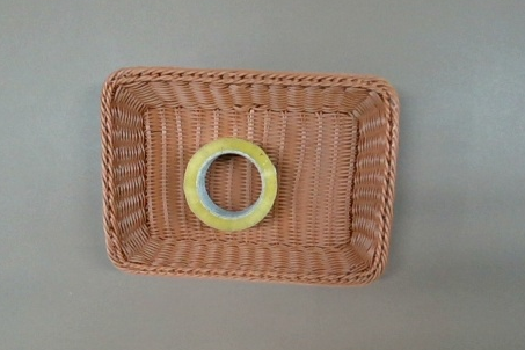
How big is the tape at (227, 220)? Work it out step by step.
Real size ≈ 11.4 cm
Opposite edges: (231, 138), (231, 231)
Size in the image = 231 - 138 = 93 px
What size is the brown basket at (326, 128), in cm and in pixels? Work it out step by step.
Real size ≈ 34.4 cm
Opposite edges: (104, 170), (393, 181)
Size in the image = √((393 - 104)² + (181 - 170)²) = 289 px
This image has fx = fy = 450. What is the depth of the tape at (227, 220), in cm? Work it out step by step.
Depth = focal length × real size / size in the image = 450 × 11.4 / 93 = 55.2 cm
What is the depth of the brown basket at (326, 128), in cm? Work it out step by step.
Depth = focal length × real size / size in the image = 450 × 34.4 / 289 = 53.6 cm
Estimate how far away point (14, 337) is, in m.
0.649
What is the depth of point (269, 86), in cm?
52.3
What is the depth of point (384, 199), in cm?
52.9
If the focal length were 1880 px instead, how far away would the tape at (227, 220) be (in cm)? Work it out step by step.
Depth = focal length × real size / size in the image = 1880 × 11.4 / 93 = 230.5 cm
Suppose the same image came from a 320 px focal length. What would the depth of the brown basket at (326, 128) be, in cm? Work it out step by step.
Depth = focal length × real size / size in the image = 320 × 34.4 / 289 = 38.1 cm
